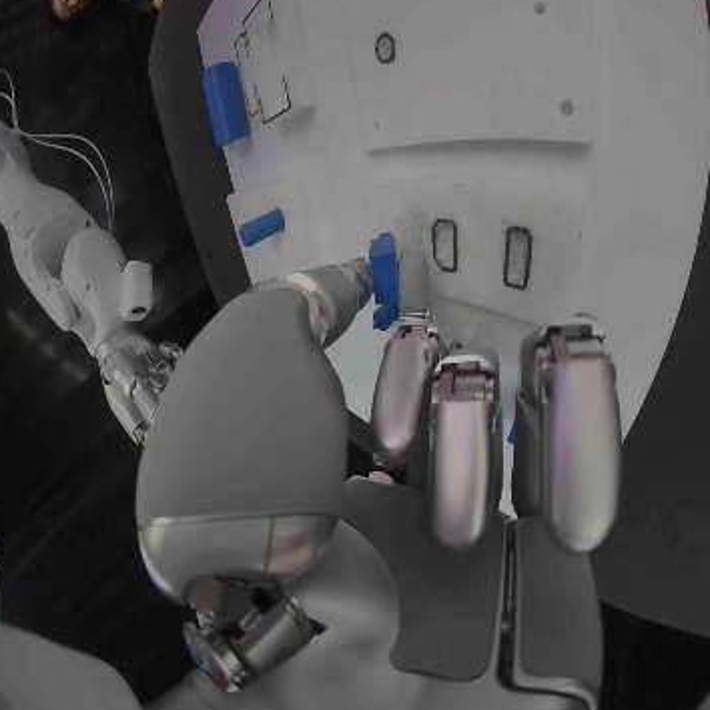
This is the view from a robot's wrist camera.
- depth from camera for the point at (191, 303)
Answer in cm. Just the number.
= 107.5
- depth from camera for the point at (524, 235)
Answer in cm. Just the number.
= 9.7
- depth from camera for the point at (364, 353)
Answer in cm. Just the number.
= 24.2
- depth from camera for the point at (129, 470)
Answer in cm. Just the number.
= 77.7
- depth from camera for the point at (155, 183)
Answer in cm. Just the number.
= 78.5
